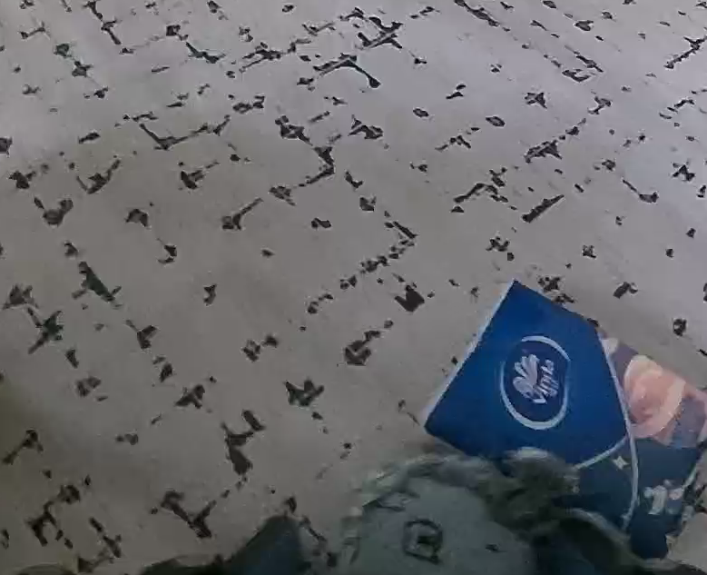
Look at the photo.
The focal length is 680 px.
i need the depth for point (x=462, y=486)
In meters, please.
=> approximately 0.145 m
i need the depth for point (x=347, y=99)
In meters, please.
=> approximately 0.240 m
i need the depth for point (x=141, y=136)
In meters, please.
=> approximately 0.221 m
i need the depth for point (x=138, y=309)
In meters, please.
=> approximately 0.185 m
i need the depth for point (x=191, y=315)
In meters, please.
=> approximately 0.185 m
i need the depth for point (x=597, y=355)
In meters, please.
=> approximately 0.167 m
